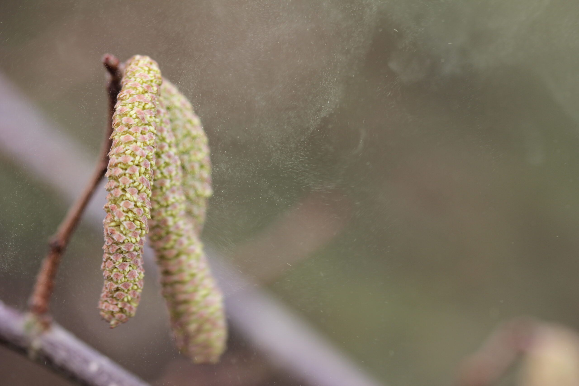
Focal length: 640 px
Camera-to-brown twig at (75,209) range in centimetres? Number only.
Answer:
11
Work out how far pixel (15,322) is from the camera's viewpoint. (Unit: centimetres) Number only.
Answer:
12
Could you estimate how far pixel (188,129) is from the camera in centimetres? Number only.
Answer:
11
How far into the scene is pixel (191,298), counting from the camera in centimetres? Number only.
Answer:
11
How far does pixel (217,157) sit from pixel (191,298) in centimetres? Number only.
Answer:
3
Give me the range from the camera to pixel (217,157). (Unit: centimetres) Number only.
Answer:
13
